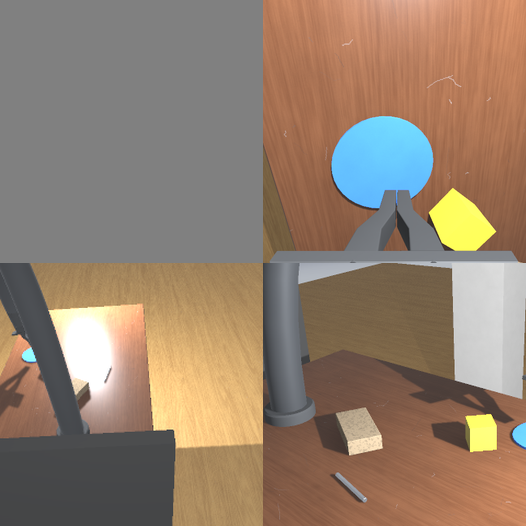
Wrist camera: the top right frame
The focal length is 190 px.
farther from viewpoint point (372,24) vs the coaster at (381,160): coaster at (381,160)
the cube at (460,223) camera distance (centimeters): 16.8
point (378,177) depth estimate (centimeters): 18.0
